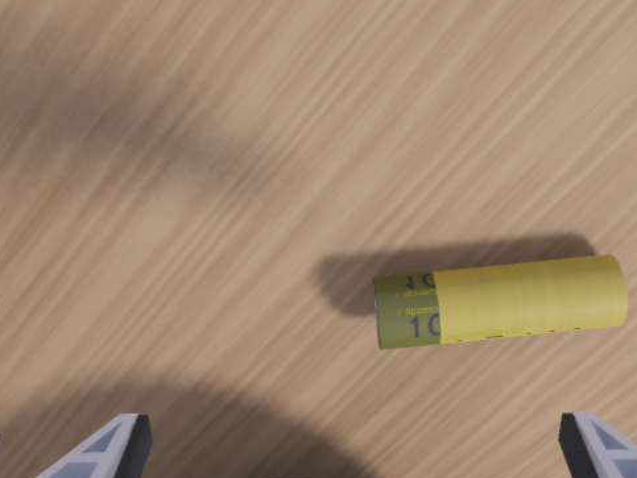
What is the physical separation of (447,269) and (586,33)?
77 millimetres

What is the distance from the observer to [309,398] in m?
0.238

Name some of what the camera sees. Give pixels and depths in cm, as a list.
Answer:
- battery (499, 302): 19.9 cm

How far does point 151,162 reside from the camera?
0.201 meters

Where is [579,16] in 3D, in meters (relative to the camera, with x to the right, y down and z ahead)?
(0.067, -0.058, 0.183)

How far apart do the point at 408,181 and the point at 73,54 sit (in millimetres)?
95

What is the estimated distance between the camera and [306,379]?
0.234 meters

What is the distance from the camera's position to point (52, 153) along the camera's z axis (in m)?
0.199

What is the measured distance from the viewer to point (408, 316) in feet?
0.656

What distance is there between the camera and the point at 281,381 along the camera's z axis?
23.5cm

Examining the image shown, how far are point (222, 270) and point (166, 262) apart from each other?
0.053 feet

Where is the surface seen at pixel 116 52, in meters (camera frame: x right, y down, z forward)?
(-0.052, -0.048, 0.187)

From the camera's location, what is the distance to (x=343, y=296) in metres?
0.220

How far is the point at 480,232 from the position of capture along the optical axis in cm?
21.1

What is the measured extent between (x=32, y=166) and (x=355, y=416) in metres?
0.126
